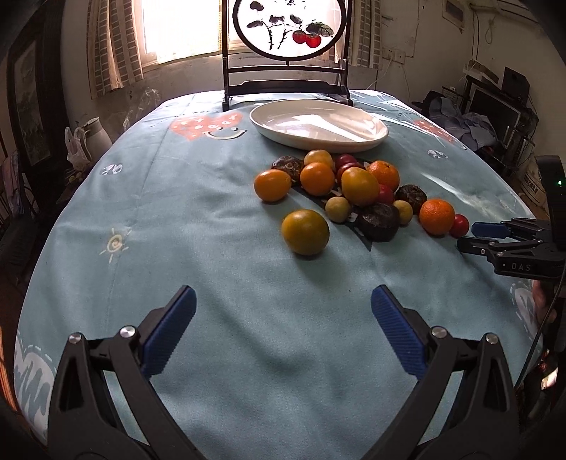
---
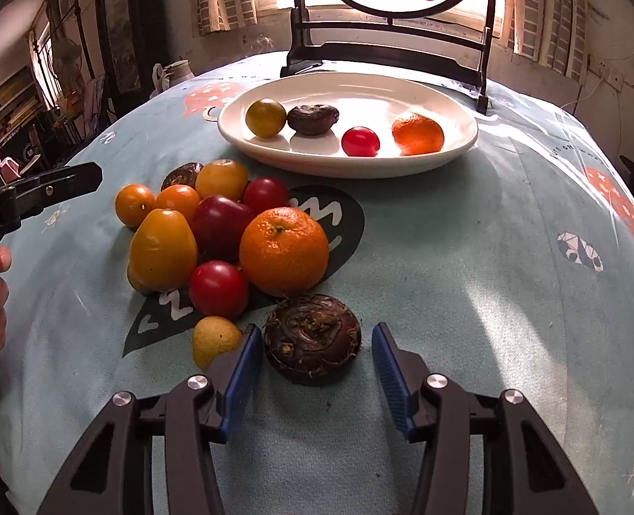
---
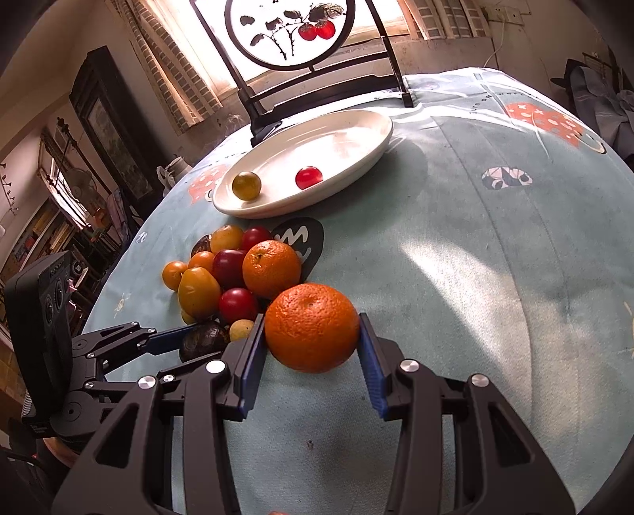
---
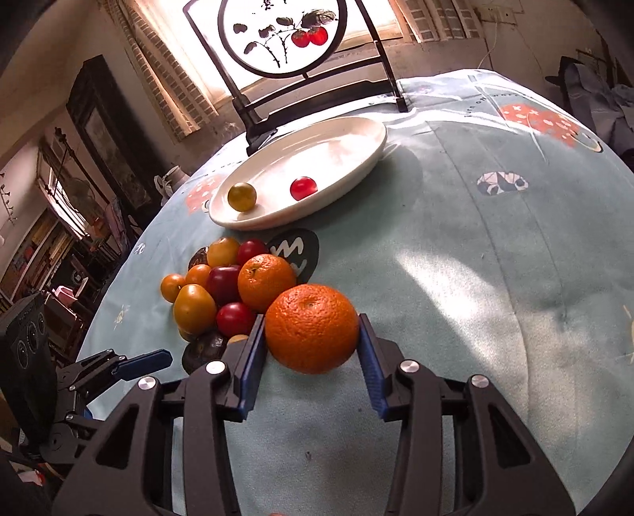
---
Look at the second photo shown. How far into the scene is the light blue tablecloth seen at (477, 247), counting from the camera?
The camera sees the light blue tablecloth seen at (477, 247) at a depth of 0.149 m.
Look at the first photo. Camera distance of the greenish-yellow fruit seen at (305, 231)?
Looking through the camera, the greenish-yellow fruit seen at (305, 231) is about 0.170 m away.
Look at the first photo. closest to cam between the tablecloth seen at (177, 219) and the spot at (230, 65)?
Of the two, the tablecloth seen at (177, 219) and the spot at (230, 65), the one nearest the camera is the tablecloth seen at (177, 219).
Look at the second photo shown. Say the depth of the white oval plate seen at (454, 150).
Along the camera's viewing axis, the white oval plate seen at (454, 150) is 0.163 m out.
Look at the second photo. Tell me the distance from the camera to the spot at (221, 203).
The z-distance from the camera to the spot at (221, 203) is 0.142 m.
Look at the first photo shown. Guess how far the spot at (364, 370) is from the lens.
The z-distance from the camera to the spot at (364, 370) is 0.114 m.
